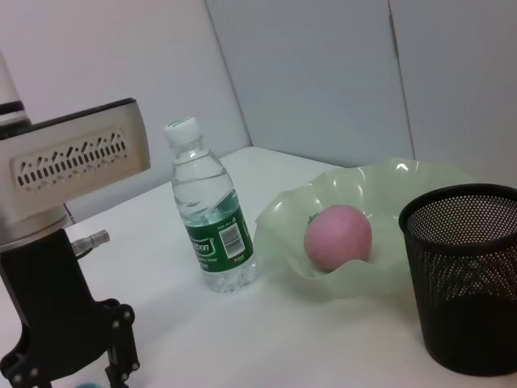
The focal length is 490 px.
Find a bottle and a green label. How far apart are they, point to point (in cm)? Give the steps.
Bottle: at (205, 196), depth ≈ 45.9 cm
Green label: at (221, 244), depth ≈ 47.3 cm
Gap across the image ≈ 4.9 cm
Depth gap = 47.3 - 45.9 = 1.4 cm
Distance = √(gap across the image² + depth gap²) = √(4.9² + 1.4²) = 5.1 cm
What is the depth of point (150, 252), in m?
0.637
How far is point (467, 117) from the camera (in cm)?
50.9
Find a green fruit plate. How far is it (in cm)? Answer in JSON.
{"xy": [380, 189], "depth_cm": 54.4}
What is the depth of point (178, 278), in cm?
55.4
